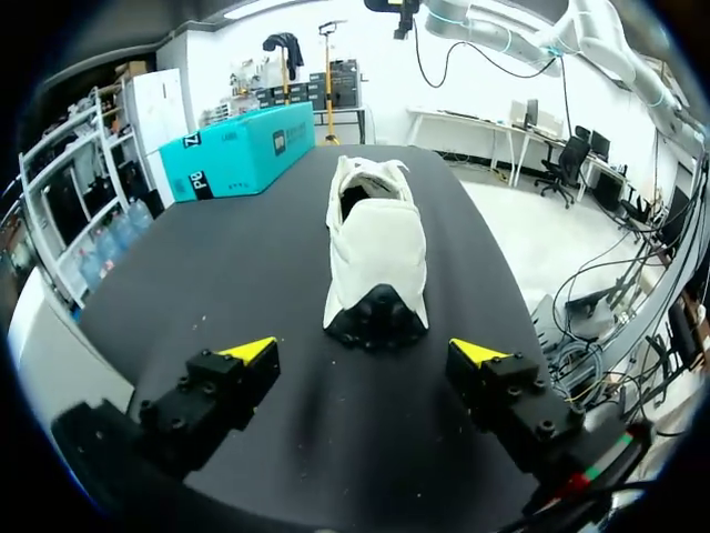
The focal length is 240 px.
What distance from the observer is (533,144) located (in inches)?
91.18

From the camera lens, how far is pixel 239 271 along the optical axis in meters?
0.261

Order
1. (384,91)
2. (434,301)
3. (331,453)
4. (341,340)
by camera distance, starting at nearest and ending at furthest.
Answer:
(331,453) < (341,340) < (434,301) < (384,91)

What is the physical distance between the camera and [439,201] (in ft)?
1.260

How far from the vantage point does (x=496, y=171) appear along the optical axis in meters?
2.693

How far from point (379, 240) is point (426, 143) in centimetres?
327.1

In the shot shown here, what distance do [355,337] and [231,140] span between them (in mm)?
407

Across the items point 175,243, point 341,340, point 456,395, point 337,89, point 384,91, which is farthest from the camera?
point 384,91

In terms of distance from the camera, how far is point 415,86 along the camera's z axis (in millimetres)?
2289

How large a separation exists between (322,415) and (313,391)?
0.071 ft

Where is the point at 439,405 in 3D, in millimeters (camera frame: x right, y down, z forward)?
(60, 109, 145)

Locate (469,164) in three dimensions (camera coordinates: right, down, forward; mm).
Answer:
(1559, -1367, 2875)

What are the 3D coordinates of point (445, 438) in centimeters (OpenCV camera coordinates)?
(6.1, 12.7, 12.4)

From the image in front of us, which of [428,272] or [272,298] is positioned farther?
[428,272]

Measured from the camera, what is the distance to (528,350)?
170 mm

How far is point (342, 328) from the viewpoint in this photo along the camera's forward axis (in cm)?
18.2

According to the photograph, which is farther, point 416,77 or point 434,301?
point 416,77

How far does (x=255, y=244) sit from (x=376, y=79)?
3.031m

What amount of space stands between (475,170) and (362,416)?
3.279 m

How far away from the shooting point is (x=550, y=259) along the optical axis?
136.7cm

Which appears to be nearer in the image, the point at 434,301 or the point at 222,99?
the point at 434,301

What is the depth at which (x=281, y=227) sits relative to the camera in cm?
33.1

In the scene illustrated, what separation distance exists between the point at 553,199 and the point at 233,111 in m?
4.634
